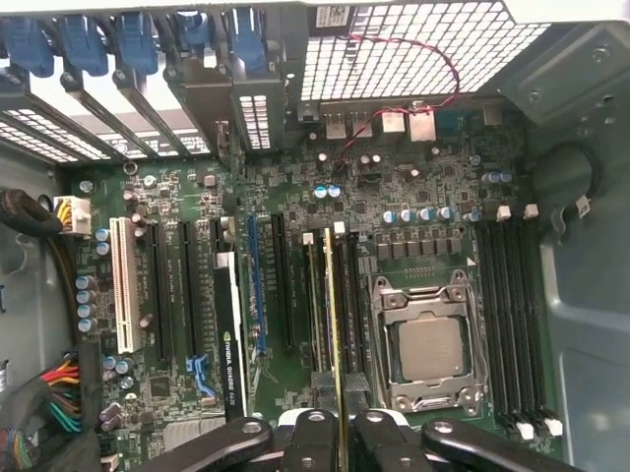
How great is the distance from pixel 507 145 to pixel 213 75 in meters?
0.223

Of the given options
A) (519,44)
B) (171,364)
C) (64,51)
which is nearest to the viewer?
(64,51)

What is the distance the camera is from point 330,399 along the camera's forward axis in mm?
139

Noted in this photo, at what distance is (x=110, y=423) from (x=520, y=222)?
0.306 metres

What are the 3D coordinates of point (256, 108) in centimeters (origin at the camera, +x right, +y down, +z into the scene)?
(-2.8, -6.5, 18.9)

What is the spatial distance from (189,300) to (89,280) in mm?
65

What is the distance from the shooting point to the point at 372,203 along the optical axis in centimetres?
27.4

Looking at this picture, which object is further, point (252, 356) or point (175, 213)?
point (175, 213)

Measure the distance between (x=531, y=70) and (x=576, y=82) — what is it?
24 mm

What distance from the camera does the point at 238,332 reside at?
7.65 inches

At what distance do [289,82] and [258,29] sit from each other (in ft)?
0.204

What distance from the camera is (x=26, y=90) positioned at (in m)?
0.156

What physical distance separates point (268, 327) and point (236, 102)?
0.490ft

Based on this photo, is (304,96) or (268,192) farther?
(268,192)

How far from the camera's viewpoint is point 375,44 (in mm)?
178

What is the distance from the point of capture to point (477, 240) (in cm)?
27.8

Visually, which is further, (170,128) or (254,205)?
(254,205)

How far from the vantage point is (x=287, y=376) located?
26.4 centimetres

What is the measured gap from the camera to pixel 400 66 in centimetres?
20.1

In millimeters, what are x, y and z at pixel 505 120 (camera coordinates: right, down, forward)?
(142, -90, 286)

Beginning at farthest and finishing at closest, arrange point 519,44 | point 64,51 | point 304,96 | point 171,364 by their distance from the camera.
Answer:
point 171,364, point 304,96, point 519,44, point 64,51

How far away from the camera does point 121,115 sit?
189mm

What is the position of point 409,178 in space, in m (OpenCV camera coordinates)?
(0.068, -0.045, 0.275)
